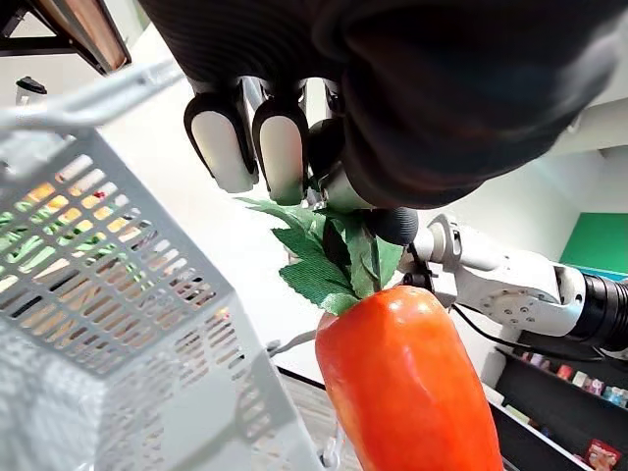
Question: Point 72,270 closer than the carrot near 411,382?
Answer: no

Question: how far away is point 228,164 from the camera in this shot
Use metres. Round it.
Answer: It's roughly 0.10 m from the lens.

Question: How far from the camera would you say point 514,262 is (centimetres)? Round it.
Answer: 26 cm, roughly.

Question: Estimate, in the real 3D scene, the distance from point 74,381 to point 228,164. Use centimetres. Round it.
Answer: Roughly 30 cm in a straight line.

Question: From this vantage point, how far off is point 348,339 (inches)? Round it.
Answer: 4 in from the camera.

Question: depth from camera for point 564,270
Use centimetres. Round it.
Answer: Looks like 27 cm.

